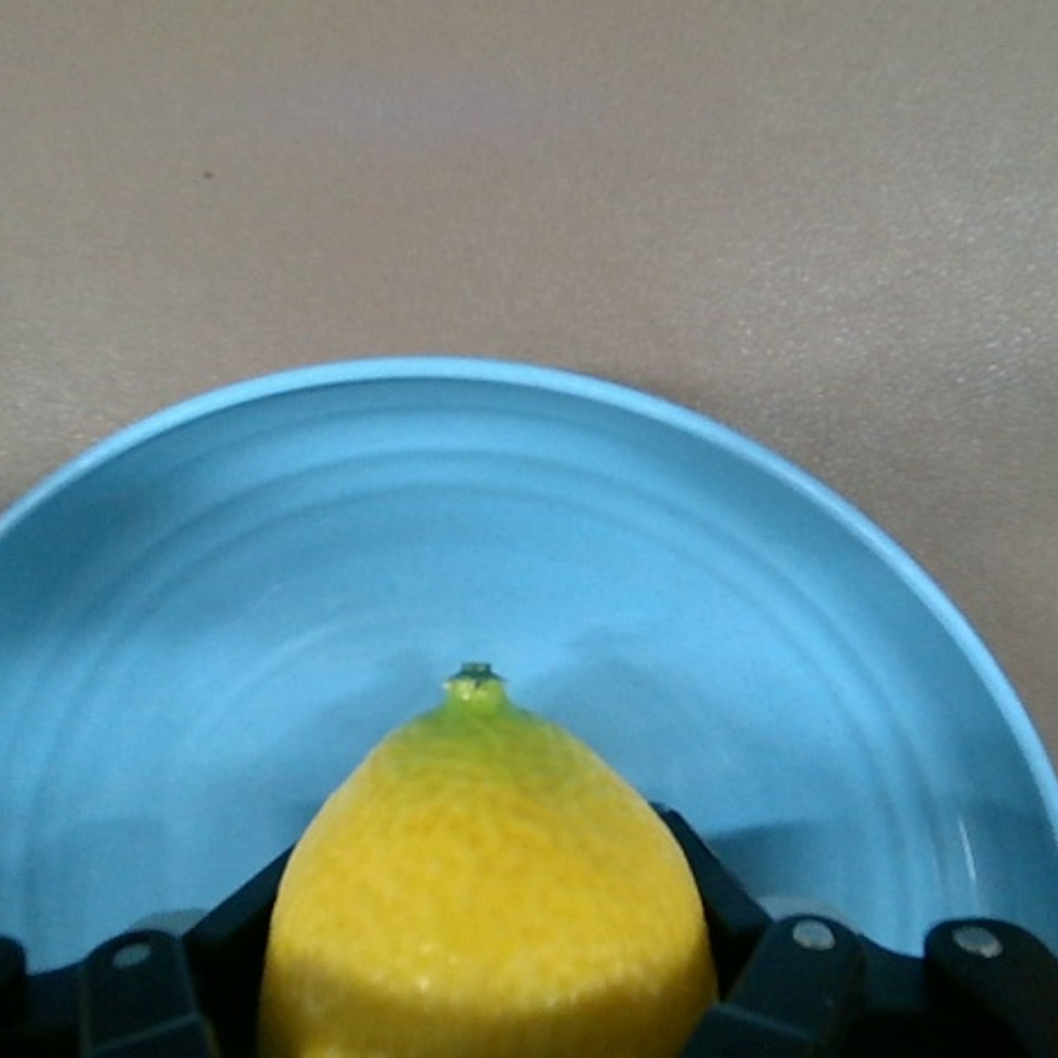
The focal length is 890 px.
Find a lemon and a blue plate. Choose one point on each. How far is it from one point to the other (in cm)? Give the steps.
Lemon: pixel (489, 899), depth ≈ 9.9 cm
Blue plate: pixel (112, 714), depth ≈ 15.3 cm
Offset in the image plane ≈ 7.1 cm
Depth offset = 15.3 - 9.9 = 5.4 cm
Total distance = √(offset in the image plane² + depth offset²) = √(7.1² + 5.4²) = 8.9 cm
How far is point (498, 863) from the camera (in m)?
0.102
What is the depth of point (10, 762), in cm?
15.0
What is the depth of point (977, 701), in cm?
13.6
